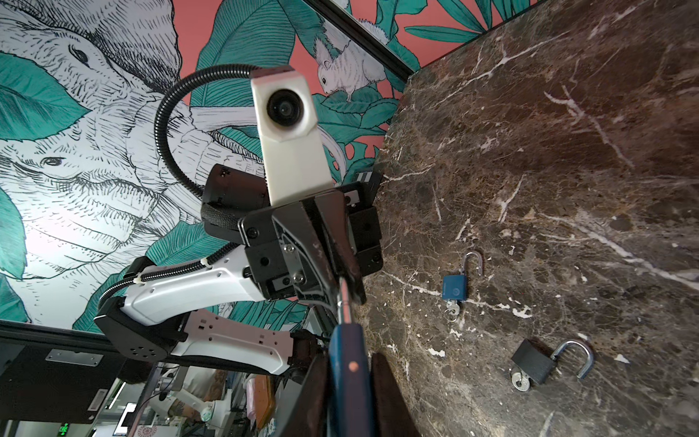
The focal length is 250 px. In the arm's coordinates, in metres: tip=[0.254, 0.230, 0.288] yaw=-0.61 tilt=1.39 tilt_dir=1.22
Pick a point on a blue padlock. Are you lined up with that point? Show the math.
Blue padlock: pixel (346, 363)
Where the gripper would land if lowered vertically: (613, 429)
Offset right in the picture ≈ 0.016 m (measured in the arm's xy plane; from this camera angle, the point appears left of the landing spot)
Offset up in the picture ≈ -0.005 m (measured in the arm's xy plane; from this camera angle, the point appears above the landing spot)
Picture right, in the arm's axes = (cos(yaw), sin(yaw)) = (cos(-0.61), sin(-0.61)) = (0.820, -0.573)
Picture up, in the arm's axes = (-sin(yaw), cos(yaw)) = (0.573, 0.820)
Move = offset right · picture right + offset up · picture up = 0.016 · (0.820, -0.573) + (-0.005) · (0.573, 0.820) = (0.010, -0.013) m
New position = tip + move = (0.254, 0.230) + (0.010, -0.013) = (0.264, 0.217) m
Length of the move = √(0.010² + (-0.013)²) = 0.016 m
Lined up (within 0.02 m)? 0.016 < 0.02, so yes
